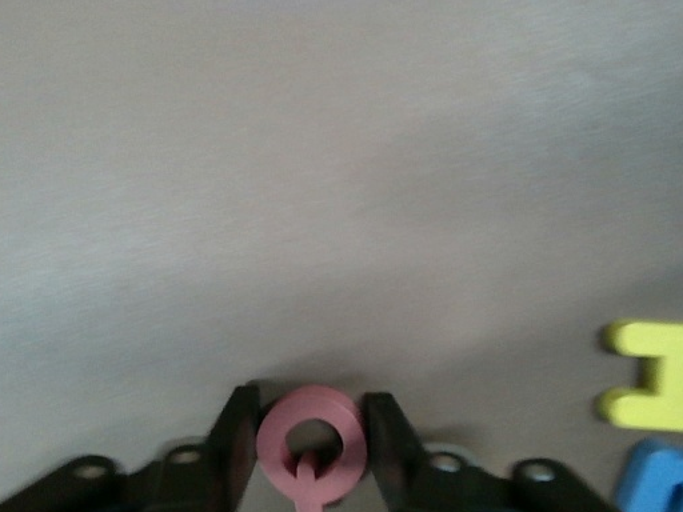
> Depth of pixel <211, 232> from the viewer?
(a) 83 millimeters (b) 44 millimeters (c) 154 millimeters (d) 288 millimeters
(c) 154 millimeters
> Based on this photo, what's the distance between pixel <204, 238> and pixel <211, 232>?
3 millimeters
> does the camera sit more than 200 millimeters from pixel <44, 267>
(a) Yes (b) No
(b) No
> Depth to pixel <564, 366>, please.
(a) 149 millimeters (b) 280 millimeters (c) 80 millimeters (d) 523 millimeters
(a) 149 millimeters
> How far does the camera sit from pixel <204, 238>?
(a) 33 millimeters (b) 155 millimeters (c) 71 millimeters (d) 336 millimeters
(b) 155 millimeters
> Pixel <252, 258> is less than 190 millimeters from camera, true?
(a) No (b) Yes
(b) Yes
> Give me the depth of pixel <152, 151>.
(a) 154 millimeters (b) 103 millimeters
(a) 154 millimeters
